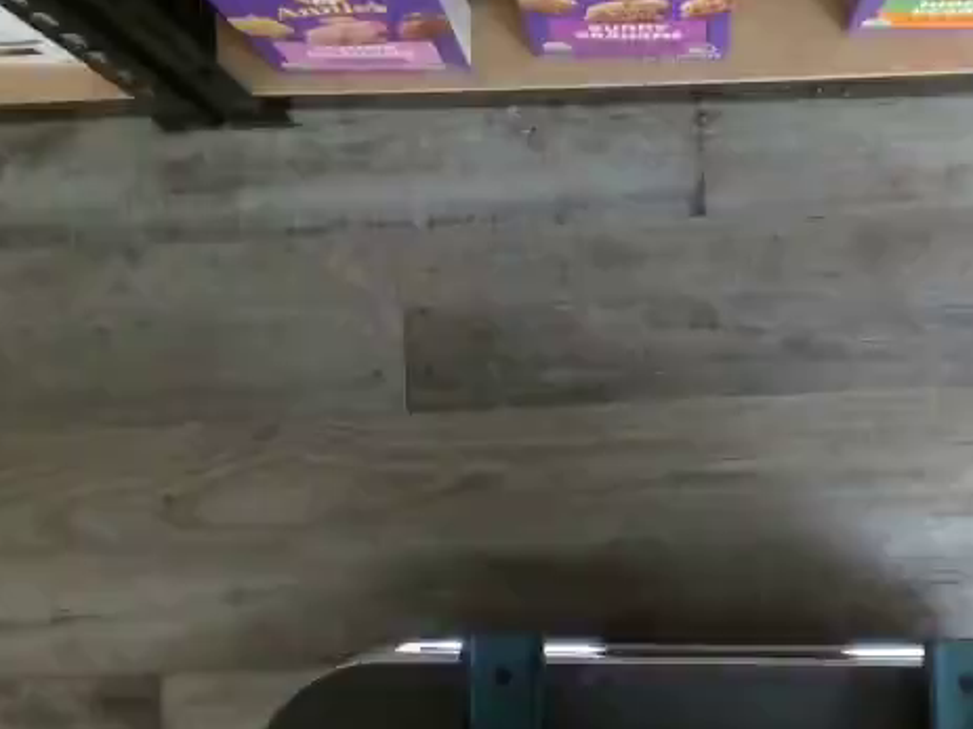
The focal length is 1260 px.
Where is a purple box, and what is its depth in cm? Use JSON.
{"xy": [591, 3], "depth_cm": 80.7}
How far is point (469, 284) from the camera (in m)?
0.99
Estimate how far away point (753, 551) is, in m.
0.98
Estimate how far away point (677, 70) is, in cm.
91.8
